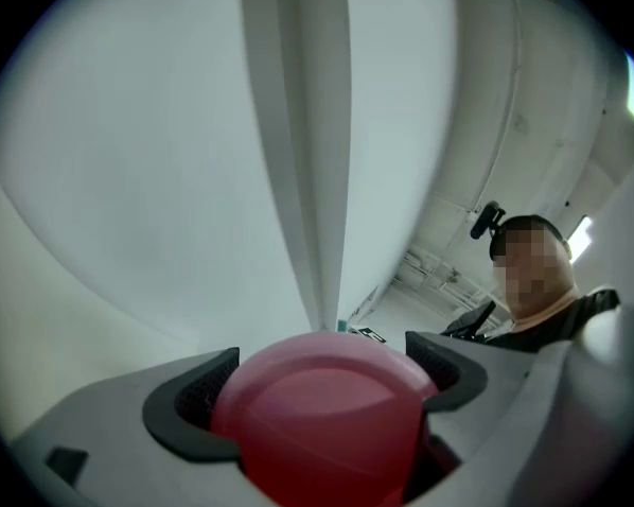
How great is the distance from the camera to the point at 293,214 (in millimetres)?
626

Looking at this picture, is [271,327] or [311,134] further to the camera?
[271,327]

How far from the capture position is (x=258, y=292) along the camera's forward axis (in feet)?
2.285

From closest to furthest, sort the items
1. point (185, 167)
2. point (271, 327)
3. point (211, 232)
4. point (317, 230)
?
1. point (185, 167)
2. point (211, 232)
3. point (317, 230)
4. point (271, 327)

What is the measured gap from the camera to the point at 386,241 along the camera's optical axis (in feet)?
3.723

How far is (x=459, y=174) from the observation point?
4.306ft

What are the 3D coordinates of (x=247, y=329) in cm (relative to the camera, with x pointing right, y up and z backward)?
(-37.6, -40.6, -77.4)

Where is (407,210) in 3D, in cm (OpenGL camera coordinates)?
(71.6, 34.6, -114.8)

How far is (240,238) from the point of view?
1.654ft

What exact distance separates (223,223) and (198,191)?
117 millimetres

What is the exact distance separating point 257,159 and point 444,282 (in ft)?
9.465

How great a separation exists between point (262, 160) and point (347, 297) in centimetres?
101.2

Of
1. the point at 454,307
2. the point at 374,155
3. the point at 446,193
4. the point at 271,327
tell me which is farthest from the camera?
the point at 454,307

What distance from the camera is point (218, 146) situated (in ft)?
1.057

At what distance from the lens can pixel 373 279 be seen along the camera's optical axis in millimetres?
1502

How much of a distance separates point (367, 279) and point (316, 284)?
0.484 metres

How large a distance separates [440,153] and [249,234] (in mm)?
1755

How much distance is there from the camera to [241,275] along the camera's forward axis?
579 millimetres

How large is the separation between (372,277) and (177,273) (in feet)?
4.563

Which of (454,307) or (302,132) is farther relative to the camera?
(454,307)

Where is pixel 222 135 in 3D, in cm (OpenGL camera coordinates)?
(-23.3, 29.2, -31.1)

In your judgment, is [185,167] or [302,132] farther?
[302,132]

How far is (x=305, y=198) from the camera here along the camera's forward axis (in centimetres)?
62.8
